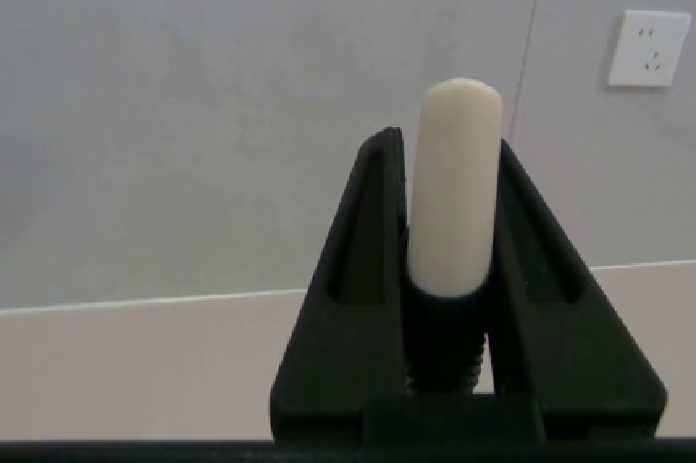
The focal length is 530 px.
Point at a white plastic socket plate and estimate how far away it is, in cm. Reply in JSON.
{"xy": [651, 37], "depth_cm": 61.5}
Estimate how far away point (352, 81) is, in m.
0.551
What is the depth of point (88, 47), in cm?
47.6
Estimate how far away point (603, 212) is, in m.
0.720
